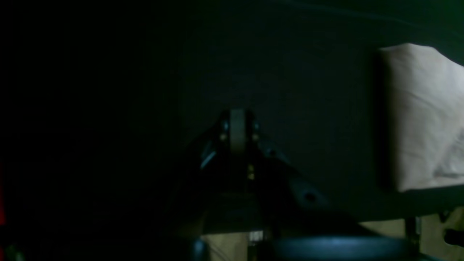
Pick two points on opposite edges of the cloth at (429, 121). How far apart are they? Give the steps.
Physical size ≈ 17.3 cm
Opposite edges: (421, 46), (436, 186)
Apparent size = sqrt((436 - 421)^2 + (186 - 46)^2) = 141 px
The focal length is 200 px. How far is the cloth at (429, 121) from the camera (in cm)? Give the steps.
Distance = focal length * physical size / apparent size = 200 * 17.3 / 141 = 24.5 cm
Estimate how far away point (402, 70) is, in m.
0.228
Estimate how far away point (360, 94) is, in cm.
22.4
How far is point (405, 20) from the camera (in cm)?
25.1
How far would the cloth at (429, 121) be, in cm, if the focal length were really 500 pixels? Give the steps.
Distance = focal length * physical size / apparent size = 500 * 17.3 / 141 = 61.3 cm
